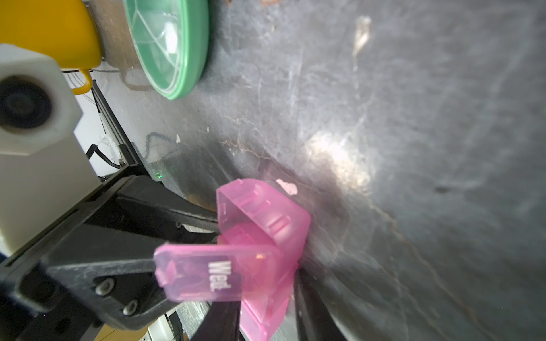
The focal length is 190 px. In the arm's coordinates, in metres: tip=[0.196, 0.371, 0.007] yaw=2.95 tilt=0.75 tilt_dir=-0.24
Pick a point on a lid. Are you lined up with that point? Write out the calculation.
Lid: at (200, 272)
Going straight down, the gripper lands at: (269, 278)
Error right in the picture ≈ -0.008 m
Error up in the picture ≈ 0.023 m
Picture right, in the arm's axes = (cos(yaw), sin(yaw)) = (cos(2.95), sin(2.95)) = (-0.982, 0.190)
Picture up, in the arm's axes = (-sin(yaw), cos(yaw)) = (-0.190, -0.982)
Move = error right · picture right + error up · picture up = -0.008 · (-0.982, 0.190) + 0.023 · (-0.190, -0.982) = (0.003, -0.024) m
New position = tip + move = (0.196, 0.371) + (0.003, -0.024) = (0.199, 0.347) m
Distance to move = √(0.003² + (-0.024)²) = 0.024 m
Lined up (within 0.02 m)? 0.024 ≥ 0.02, so no
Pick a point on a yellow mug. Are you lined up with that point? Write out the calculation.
Yellow mug: at (50, 27)
Going straight down, the gripper lands at: (269, 278)
Error right in the picture ≈ -0.309 m
Error up in the picture ≈ 0.129 m
Picture right, in the arm's axes = (cos(yaw), sin(yaw)) = (cos(2.95), sin(2.95)) = (-0.982, 0.190)
Picture up, in the arm's axes = (-sin(yaw), cos(yaw)) = (-0.190, -0.982)
Move = error right · picture right + error up · picture up = -0.309 · (-0.982, 0.190) + 0.129 · (-0.190, -0.982) = (0.279, -0.185) m
New position = tip + move = (0.196, 0.371) + (0.279, -0.185) = (0.475, 0.186) m
Distance to move = √(0.279² + (-0.185)²) = 0.335 m
Lined up (within 0.02 m)? 0.335 ≥ 0.02, so no
